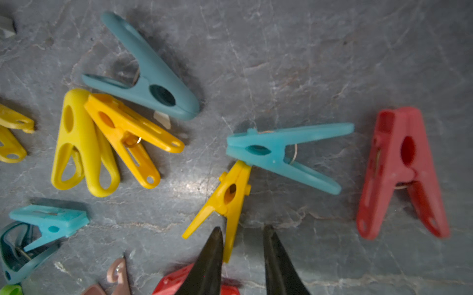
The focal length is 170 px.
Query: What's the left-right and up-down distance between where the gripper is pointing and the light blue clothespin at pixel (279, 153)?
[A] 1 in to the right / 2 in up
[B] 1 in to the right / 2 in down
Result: A
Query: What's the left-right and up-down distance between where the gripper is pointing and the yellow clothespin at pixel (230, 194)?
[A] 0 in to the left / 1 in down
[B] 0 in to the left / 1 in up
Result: B
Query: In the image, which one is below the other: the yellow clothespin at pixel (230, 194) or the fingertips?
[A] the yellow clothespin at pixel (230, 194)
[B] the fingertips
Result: B
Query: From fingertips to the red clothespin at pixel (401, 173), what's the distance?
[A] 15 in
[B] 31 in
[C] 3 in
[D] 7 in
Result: C
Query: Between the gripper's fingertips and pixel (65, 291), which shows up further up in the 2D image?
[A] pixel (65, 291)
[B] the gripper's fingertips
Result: B
